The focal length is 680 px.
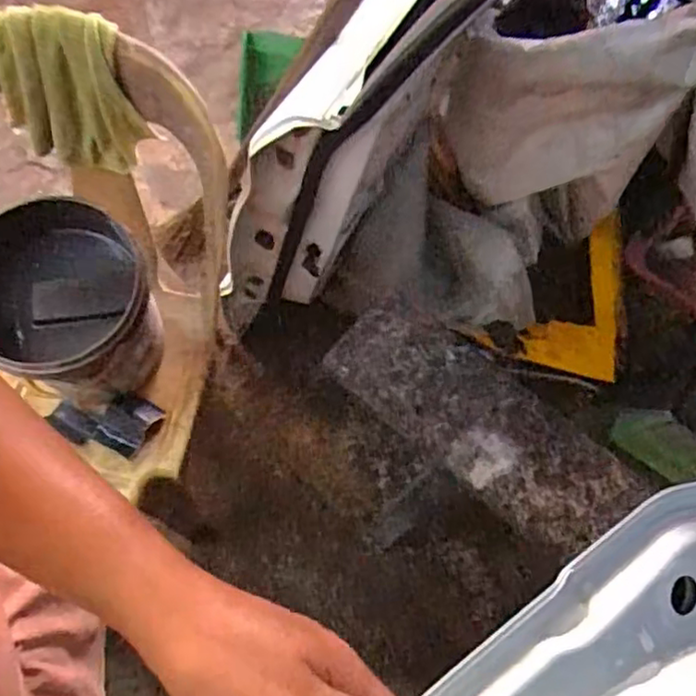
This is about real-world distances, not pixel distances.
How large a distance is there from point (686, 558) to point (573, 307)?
1404 millimetres

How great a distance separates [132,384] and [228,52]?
1.125 m

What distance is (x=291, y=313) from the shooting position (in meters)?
1.449

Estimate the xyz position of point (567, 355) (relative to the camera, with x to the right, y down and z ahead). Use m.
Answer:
(0.448, 0.017, 1.418)

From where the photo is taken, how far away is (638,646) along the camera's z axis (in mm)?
333

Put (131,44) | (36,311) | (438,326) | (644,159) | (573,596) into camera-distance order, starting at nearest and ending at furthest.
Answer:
(573,596), (131,44), (36,311), (438,326), (644,159)

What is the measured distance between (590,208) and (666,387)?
19.29 inches

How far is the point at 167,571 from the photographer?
0.295m

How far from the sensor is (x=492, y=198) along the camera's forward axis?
57.17 inches

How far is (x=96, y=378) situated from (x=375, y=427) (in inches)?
27.61

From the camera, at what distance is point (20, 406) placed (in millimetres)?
344

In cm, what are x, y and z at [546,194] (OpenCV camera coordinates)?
(39.9, -30.9, 139.8)

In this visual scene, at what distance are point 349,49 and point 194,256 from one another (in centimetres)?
70.8

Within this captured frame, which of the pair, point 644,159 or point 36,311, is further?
point 644,159

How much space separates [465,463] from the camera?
1008 mm

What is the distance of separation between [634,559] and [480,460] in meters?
0.676

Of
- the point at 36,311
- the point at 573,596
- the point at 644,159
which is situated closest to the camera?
the point at 573,596

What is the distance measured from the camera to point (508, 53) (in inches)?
47.32

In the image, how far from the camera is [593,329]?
4.716ft

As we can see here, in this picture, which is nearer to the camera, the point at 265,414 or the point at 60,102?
the point at 60,102

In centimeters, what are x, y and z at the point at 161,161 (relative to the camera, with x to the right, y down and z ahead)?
(-43.8, -43.6, 158.7)

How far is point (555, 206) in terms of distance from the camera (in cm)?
142.9

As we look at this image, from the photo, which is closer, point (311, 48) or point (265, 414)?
point (311, 48)
